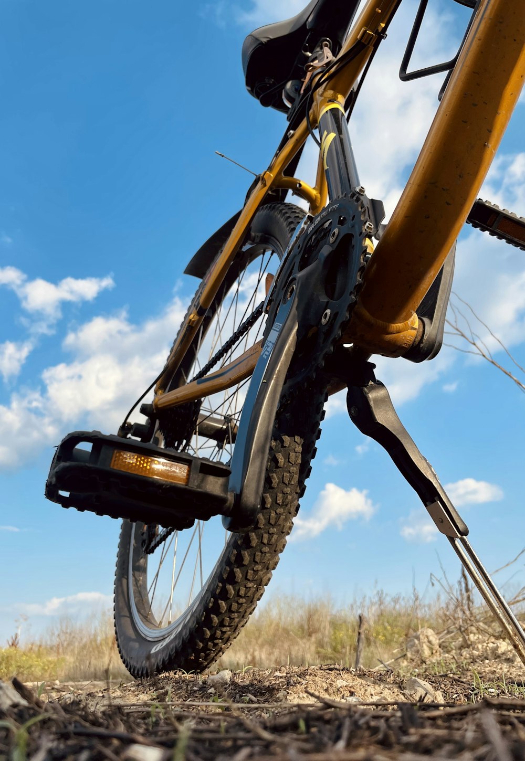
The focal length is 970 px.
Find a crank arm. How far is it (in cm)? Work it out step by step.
Position in the image: (261, 419)
Edges: (233, 530), (295, 288)
Span in pixels = √((295 − 233)² + (530 − 288)²) = 250 px
Actual span ≈ 15.5 cm
Distance = focal length × actual span ÷ span in pixels = 970 × 15.5 ÷ 250 = 60.1 cm
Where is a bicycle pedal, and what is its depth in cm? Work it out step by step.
Position in the image: (135, 481)
Edges: (52, 467), (228, 496)
Span in pixels = √((228 − 52)² + (496 − 467)²) = 178 px
Actual span ≈ 10.7 cm
Distance = focal length × actual span ÷ span in pixels = 970 × 10.7 ÷ 178 = 58.3 cm
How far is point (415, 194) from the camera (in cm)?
58.8
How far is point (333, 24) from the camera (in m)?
0.866
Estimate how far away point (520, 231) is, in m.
0.656
